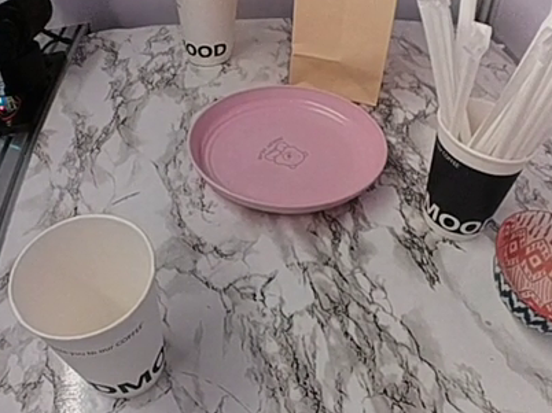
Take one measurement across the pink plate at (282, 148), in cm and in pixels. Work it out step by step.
Physical size ≈ 19.4 cm
Edge pixels: (191, 150), (386, 150)
Size in the image = 386 - 191 = 195 px
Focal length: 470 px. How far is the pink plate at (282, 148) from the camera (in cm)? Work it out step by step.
Depth = focal length × physical size / size in the image = 470 × 19.4 / 195 = 46.8 cm
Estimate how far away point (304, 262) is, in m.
0.40
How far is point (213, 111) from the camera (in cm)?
49.0
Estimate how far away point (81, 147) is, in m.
0.48
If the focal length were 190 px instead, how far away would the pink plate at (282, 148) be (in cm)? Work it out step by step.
Depth = focal length × physical size / size in the image = 190 × 19.4 / 195 = 18.9 cm
